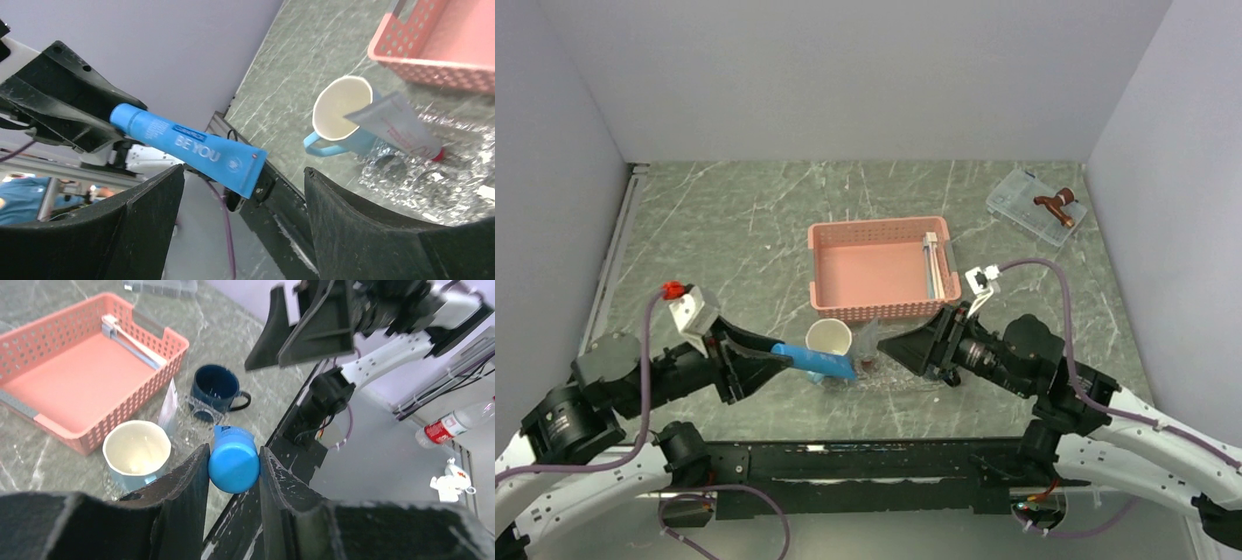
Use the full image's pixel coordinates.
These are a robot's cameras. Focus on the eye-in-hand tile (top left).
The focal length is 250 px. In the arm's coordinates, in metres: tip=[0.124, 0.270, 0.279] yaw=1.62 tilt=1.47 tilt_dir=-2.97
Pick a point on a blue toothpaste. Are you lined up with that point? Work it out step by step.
Blue toothpaste: at (192, 147)
Going straight down, the gripper lands at: (431, 228)
Error right in the image ≈ -0.073 m
Error up in the image ≈ 0.047 m
Image right, in the arm's axes = (cos(yaw), sin(yaw)) = (cos(1.62), sin(1.62)) = (-0.049, 0.999)
Image up, in the arm's axes = (-sin(yaw), cos(yaw)) = (-0.999, -0.049)
Move = error right × image right + error up × image up = -0.073 × (-0.049, 0.999) + 0.047 × (-0.999, -0.049) = (-0.043, -0.075) m
Goal = tip + move = (0.124, 0.270) + (-0.043, -0.075) = (0.081, 0.195) m
Length of the move = √((-0.043)² + (-0.075)²) = 0.086 m
Lined up (within 0.02 m)? 0.086 ≥ 0.02, so no
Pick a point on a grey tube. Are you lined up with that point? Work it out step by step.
Grey tube: at (396, 125)
Going straight down, the gripper lands at: (431, 228)
Error right in the image ≈ 0.041 m (measured in the arm's xy plane; from this camera angle, the point appears left of the landing spot)
Error up in the image ≈ 0.069 m
Image right, in the arm's axes = (cos(yaw), sin(yaw)) = (cos(1.62), sin(1.62)) = (-0.049, 0.999)
Image up, in the arm's axes = (-sin(yaw), cos(yaw)) = (-0.999, -0.049)
Move = error right × image right + error up × image up = 0.041 × (-0.049, 0.999) + 0.069 × (-0.999, -0.049) = (-0.071, 0.038) m
Goal = tip + move = (0.124, 0.270) + (-0.071, 0.038) = (0.053, 0.308) m
Length of the move = √((-0.071)² + 0.038²) = 0.081 m
Lined up (within 0.02 m)? 0.081 ≥ 0.02, so no
